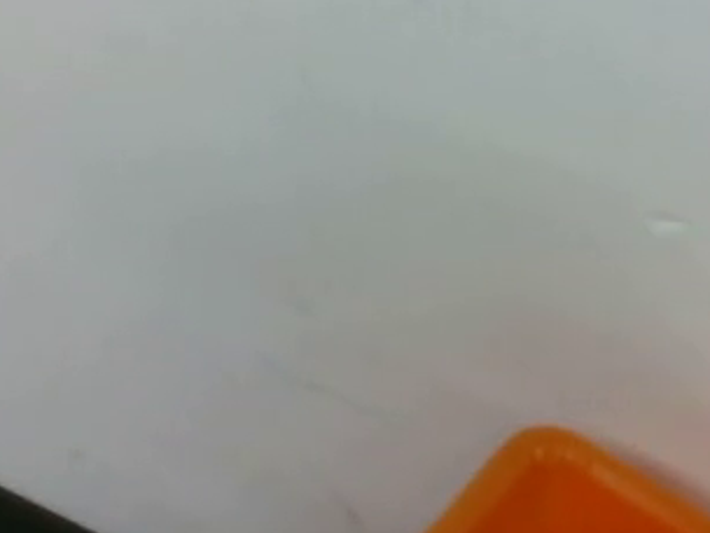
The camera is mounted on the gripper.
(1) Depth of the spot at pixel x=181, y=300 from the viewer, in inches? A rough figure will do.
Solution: Roughly 12 inches from the viewpoint.
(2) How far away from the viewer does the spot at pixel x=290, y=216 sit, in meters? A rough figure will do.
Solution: 0.28 meters, roughly.
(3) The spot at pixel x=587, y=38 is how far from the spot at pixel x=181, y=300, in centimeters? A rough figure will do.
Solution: I get 12 centimeters.
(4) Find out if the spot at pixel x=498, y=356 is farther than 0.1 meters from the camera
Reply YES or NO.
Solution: YES
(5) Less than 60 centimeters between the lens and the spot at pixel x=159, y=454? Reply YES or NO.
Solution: YES
